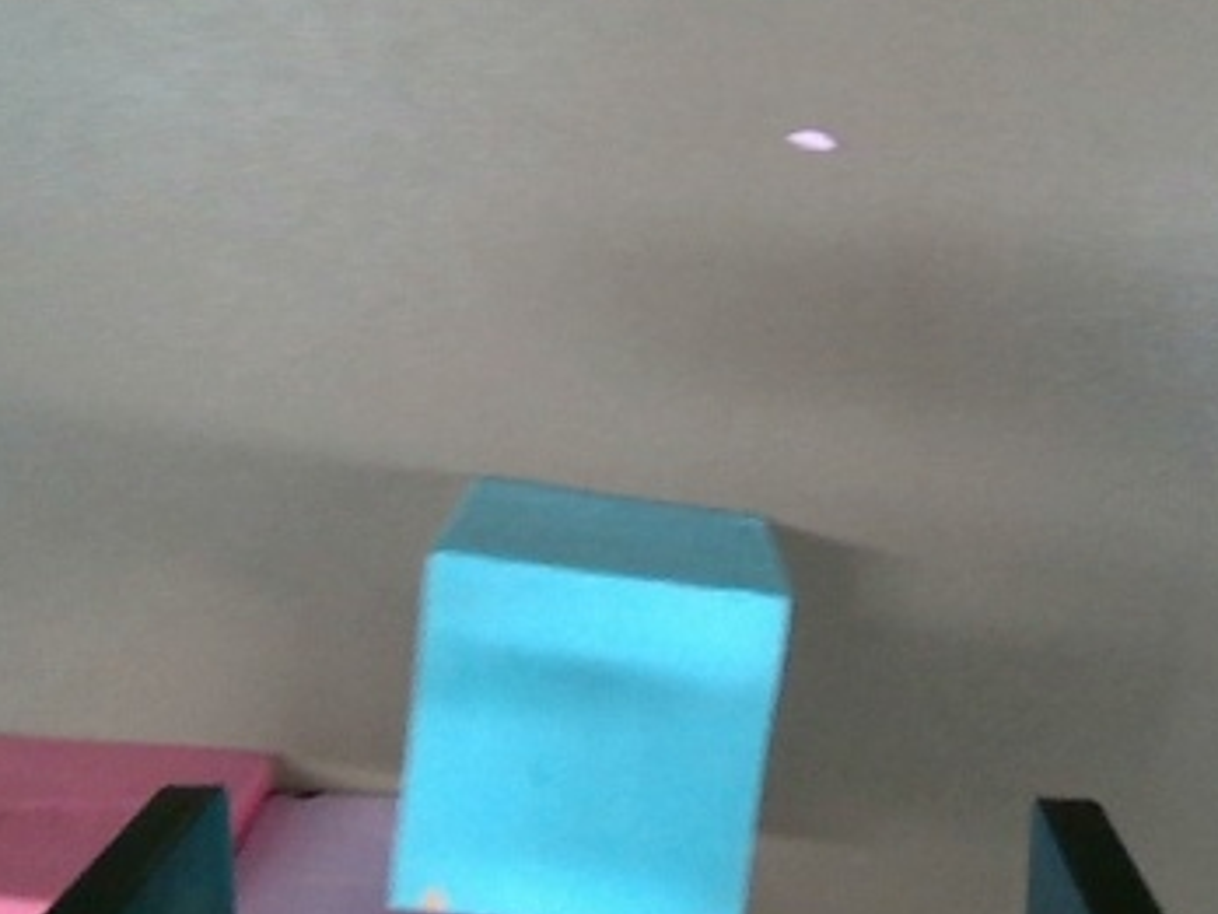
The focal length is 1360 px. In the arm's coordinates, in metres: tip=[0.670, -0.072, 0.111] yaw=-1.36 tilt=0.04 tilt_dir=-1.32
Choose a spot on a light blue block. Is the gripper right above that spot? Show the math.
Light blue block: pixel (603, 635)
Where the gripper would land: (639, 706)
Offset right in the image ≈ -0.006 m
Offset up in the image ≈ 0.012 m
Image right, in the arm's axes = (cos(yaw), sin(yaw)) = (cos(-1.36), sin(-1.36)) = (0.209, -0.978)
Image up, in the arm's axes = (-sin(yaw), cos(yaw)) = (0.978, 0.209)
Move = offset right × image right + offset up × image up = -0.006 × (0.209, -0.978) + 0.012 × (0.978, 0.209) = (0.010, 0.008) m
Target = tip + move = (0.670, -0.072) + (0.010, 0.008) = (0.680, -0.064) m
Distance to move = √(0.010² + 0.008²) = 0.013 m
Lined up (within 0.02 m)? 0.013 < 0.02, so yes
